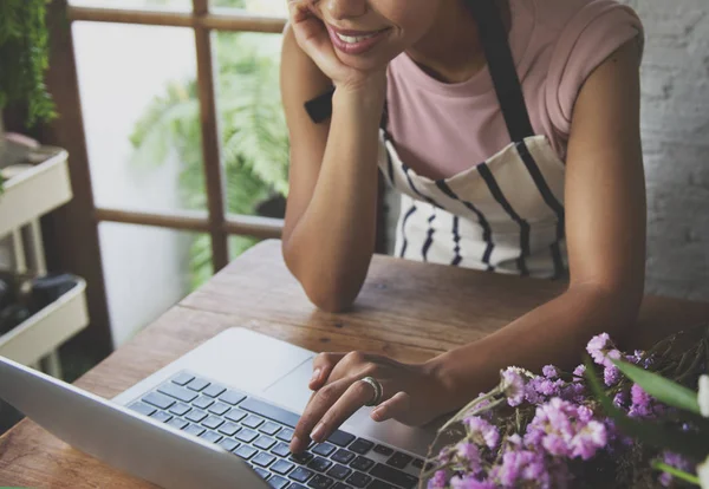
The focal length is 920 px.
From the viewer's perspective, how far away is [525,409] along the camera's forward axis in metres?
0.69

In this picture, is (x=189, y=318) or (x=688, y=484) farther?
(x=189, y=318)

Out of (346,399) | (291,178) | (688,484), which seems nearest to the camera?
(688,484)

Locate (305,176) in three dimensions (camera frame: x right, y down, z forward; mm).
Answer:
(-72, -100, 1352)

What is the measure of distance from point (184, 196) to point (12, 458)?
1654mm

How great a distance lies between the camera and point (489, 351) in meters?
1.01

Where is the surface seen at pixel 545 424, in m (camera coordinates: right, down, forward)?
(0.12, 0.11, 0.58)

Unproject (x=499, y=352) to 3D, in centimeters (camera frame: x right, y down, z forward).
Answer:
(16, 12, 101)

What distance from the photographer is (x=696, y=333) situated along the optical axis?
1.01 m

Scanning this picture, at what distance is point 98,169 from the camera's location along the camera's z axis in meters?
2.21

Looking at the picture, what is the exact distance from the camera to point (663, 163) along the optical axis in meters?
1.63

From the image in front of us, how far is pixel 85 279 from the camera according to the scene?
226 centimetres

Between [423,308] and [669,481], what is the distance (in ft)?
2.21

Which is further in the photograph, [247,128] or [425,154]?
[247,128]

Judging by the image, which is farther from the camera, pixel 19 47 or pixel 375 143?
pixel 19 47

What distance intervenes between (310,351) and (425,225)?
1.73 feet

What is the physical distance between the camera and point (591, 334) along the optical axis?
1.05 meters

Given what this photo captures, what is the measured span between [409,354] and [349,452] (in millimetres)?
239

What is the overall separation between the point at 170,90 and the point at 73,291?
0.74 metres

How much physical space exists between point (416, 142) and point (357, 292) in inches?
10.9

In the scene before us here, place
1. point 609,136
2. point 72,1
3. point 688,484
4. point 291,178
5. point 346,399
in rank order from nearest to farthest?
point 688,484, point 346,399, point 609,136, point 291,178, point 72,1

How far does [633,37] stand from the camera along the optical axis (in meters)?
1.17

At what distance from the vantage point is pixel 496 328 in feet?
3.74
